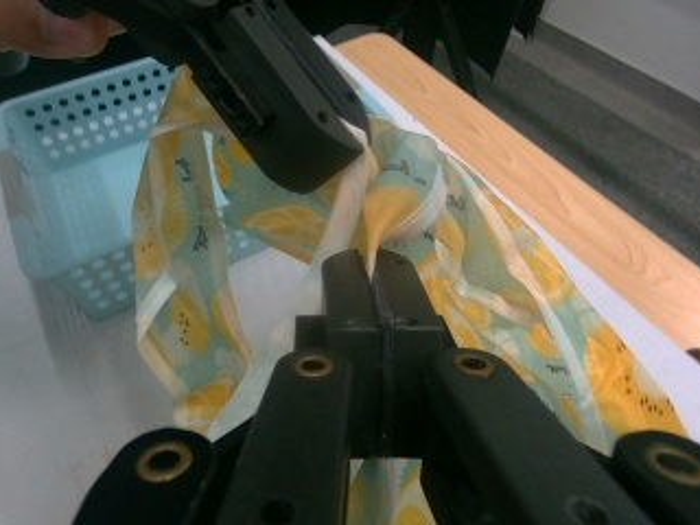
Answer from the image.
Compare the depth of the surface at (79, 189) and the surface at (311, 403). Which is farther?
a: the surface at (79, 189)
b: the surface at (311, 403)

a: the surface at (79, 189)

what's the real distance the basket at pixel (66, 143) to the surface at (79, 189)
a: 9.1 cm
b: 4.7 cm
c: 2.4 cm

b: 4.7 cm

For this image, determine the depth of the basket at pixel (66, 143).
a: 18.4 cm
b: 28.7 cm
c: 44.9 cm

c: 44.9 cm

Where along the depth axis is the surface at (628, 44), counting from the camera?
a: 77.3 cm
b: 157.6 cm
c: 321.3 cm

b: 157.6 cm

Is it the case that the surface at (364, 64) is closer to the camera than the surface at (613, 239)?
a: Yes
b: No

b: No

Tell me how far into the scene the surface at (25, 392) sits, measured from the camera.
a: 86.0 cm
b: 53.6 cm
c: 138.0 cm
d: 33.4 cm

d: 33.4 cm

Can you tell how far the surface at (16, 327) is from the camera?
a: 75.9 cm
b: 36.5 cm

b: 36.5 cm

